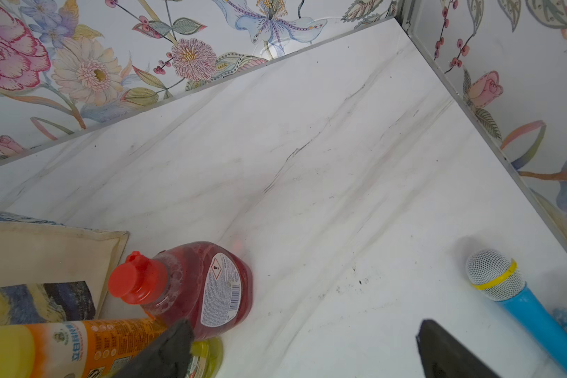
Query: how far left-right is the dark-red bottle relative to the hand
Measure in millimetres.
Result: 96mm left
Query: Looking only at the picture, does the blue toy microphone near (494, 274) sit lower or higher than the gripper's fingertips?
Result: higher
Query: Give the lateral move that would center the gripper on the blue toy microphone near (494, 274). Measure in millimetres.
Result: 216mm right
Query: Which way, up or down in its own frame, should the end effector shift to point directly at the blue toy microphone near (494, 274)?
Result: down
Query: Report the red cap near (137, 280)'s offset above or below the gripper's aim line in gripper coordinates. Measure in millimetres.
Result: 25mm down
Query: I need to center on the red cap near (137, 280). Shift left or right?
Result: left
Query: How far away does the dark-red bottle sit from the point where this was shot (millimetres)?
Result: approximately 202mm
